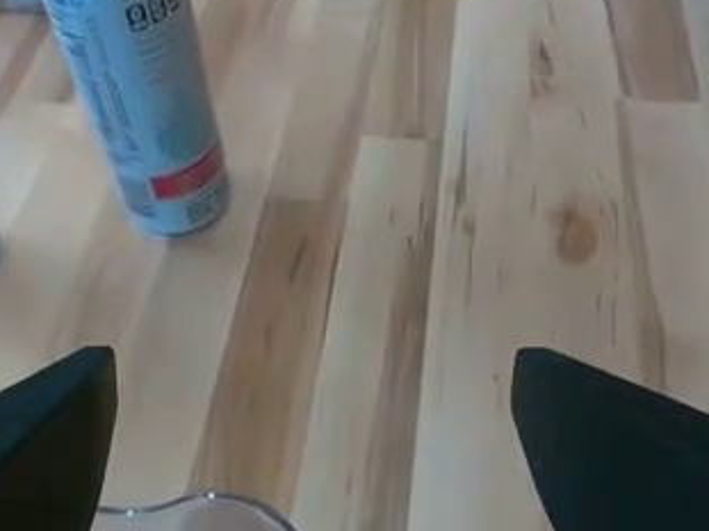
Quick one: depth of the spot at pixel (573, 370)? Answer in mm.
100 millimetres
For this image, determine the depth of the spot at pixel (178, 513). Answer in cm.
29.0 centimetres
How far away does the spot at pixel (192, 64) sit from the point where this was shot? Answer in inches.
12.0 inches
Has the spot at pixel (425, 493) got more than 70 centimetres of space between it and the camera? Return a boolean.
false
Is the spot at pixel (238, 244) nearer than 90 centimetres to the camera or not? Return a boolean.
true
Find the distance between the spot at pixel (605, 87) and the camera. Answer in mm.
429 millimetres
